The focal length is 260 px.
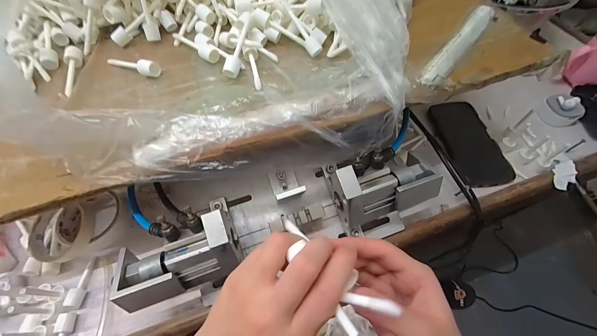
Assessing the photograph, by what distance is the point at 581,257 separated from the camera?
41.13 inches

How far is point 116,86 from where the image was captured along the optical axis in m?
0.319

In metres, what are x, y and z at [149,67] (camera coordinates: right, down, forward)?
(-0.182, -0.123, 0.315)

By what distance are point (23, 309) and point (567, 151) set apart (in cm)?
84.5

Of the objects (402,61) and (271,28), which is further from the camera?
(271,28)

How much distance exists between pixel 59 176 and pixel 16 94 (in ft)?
0.304

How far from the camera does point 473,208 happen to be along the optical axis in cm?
36.7

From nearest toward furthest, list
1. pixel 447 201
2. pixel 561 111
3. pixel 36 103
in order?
pixel 36 103
pixel 447 201
pixel 561 111

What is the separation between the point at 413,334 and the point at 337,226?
18.4cm

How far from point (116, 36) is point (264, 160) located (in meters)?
0.263

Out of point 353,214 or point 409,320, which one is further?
point 353,214

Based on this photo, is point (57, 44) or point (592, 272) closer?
point (57, 44)

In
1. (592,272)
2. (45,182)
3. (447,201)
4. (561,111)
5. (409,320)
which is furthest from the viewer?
(592,272)

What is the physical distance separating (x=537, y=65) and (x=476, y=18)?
9.4cm

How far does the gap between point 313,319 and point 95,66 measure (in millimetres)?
402

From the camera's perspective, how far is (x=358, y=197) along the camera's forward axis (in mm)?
294

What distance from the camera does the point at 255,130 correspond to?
0.254 meters

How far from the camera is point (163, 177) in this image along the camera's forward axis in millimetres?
256

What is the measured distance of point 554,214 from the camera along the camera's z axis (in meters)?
1.057

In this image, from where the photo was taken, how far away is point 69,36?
1.196ft

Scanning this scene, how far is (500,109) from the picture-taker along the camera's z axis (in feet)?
1.581

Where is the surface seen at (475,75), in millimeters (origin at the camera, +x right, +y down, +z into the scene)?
(211, -110, 305)

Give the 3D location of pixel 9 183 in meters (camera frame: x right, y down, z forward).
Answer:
(-0.287, 0.015, 0.255)
